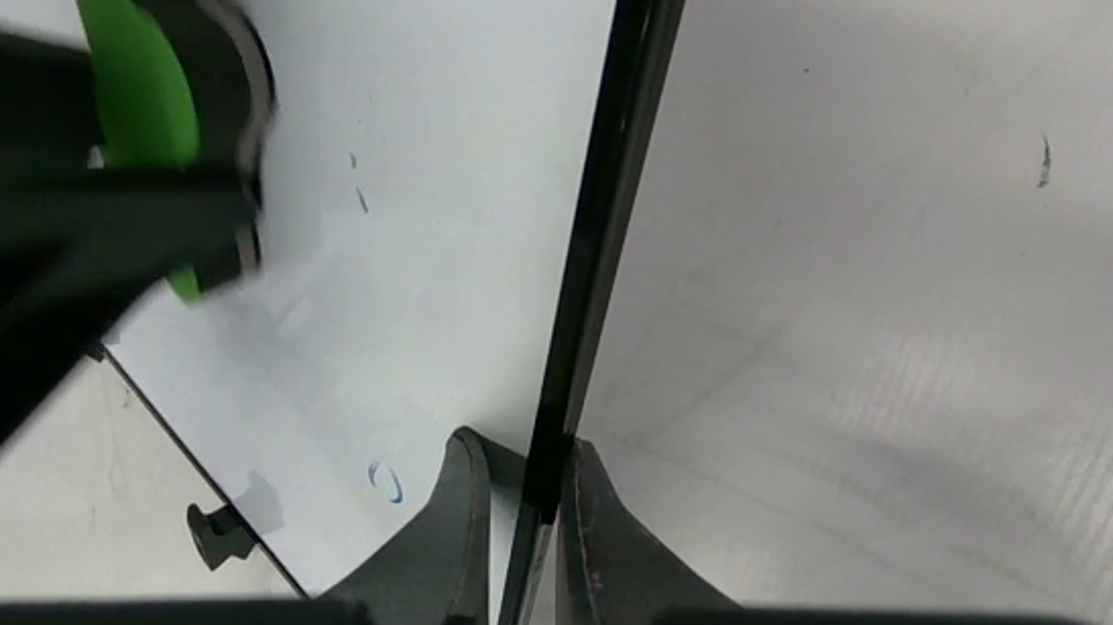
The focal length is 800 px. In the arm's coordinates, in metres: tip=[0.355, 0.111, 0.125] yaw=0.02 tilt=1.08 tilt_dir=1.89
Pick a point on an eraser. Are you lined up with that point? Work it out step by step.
Eraser: at (139, 72)
Where the gripper would land, going straight down: (726, 473)
Offset right in the picture: about -0.065 m
Offset up in the picture: about 0.077 m
Picture right, in the arm's axes = (cos(yaw), sin(yaw)) = (cos(0.02), sin(0.02)) = (1.000, 0.020)
Picture up, in the arm's axes = (-sin(yaw), cos(yaw)) = (-0.020, 1.000)
Move = offset right * picture right + offset up * picture up = -0.065 * (1.000, 0.020) + 0.077 * (-0.020, 1.000) = (-0.067, 0.076) m
Goal = tip + move = (0.355, 0.111) + (-0.067, 0.076) = (0.288, 0.187) m
Length of the move = sqrt((-0.067)^2 + 0.076^2) = 0.101 m
Lined up (within 0.02 m)? 0.101 >= 0.02, so no
